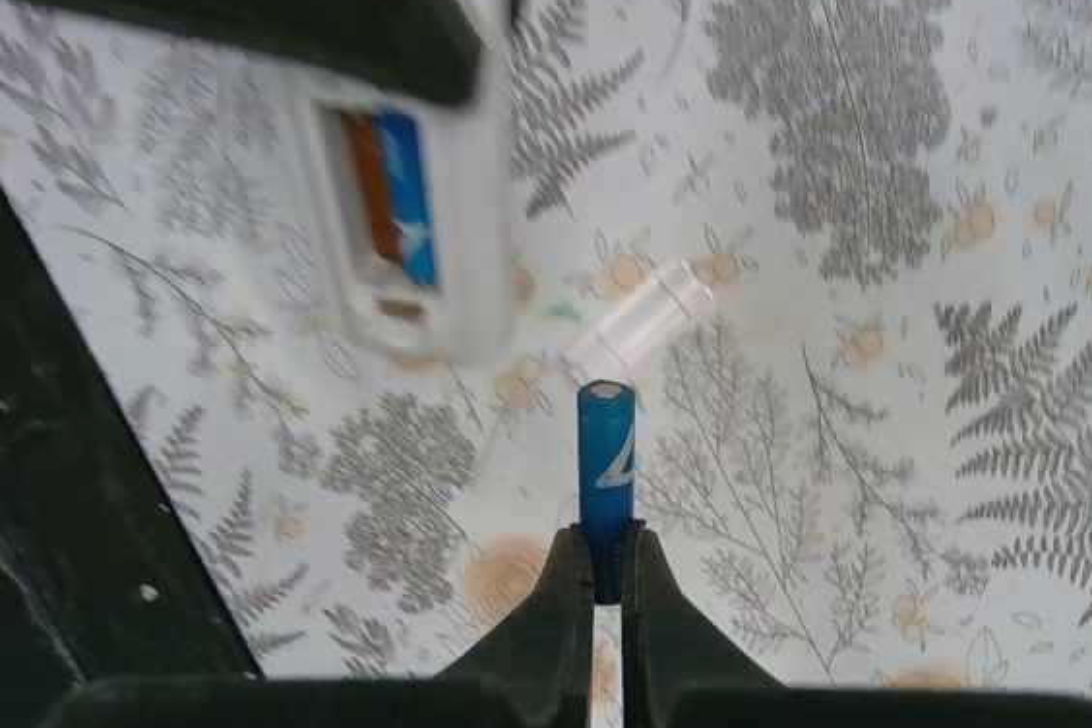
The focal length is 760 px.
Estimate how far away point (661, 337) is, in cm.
28.5
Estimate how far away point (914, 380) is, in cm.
28.7
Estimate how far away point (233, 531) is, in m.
0.294
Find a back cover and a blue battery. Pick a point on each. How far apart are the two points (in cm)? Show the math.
Back cover: pixel (649, 314), depth ~ 28.3 cm
Blue battery: pixel (605, 461), depth ~ 13.3 cm
Offset in the image plane ~ 5.4 cm
Depth offset = 28.3 - 13.3 = 15.0 cm
Straight-line distance = sqrt(offset in the image plane**2 + depth offset**2) = sqrt(5.4**2 + 15.0**2) = 15.9 cm
